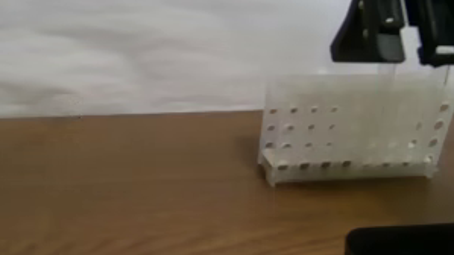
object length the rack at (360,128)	18.8 centimetres
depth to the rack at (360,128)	47.7 centimetres
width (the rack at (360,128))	10.6 centimetres
